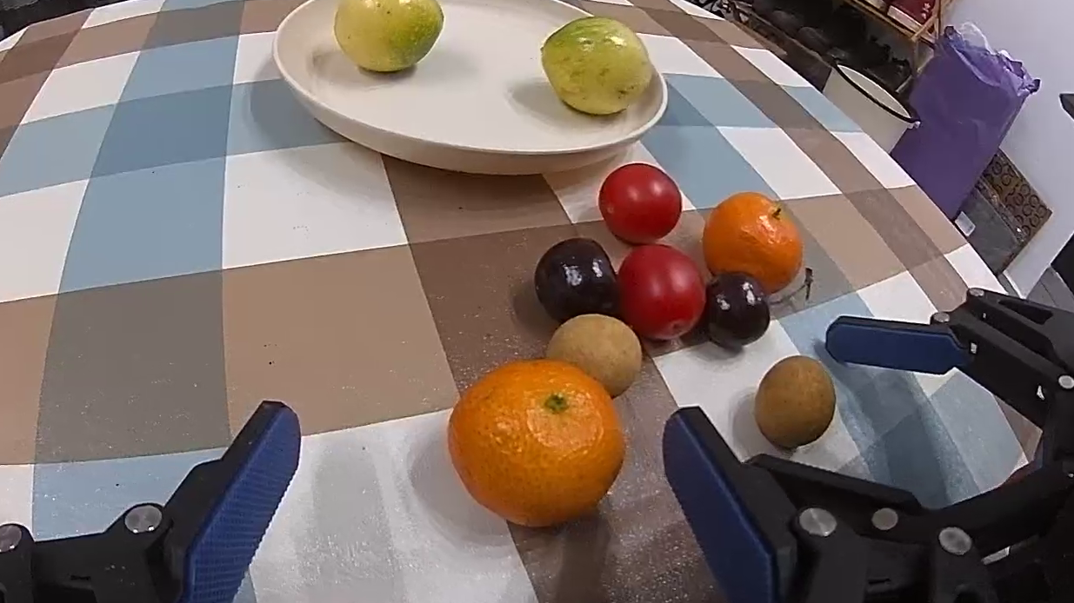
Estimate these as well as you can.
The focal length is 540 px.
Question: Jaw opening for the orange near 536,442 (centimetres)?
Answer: 3.8 centimeters

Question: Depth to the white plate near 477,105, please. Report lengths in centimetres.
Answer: 25.4 centimeters

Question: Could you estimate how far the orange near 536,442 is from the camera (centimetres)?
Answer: 10.9 centimeters

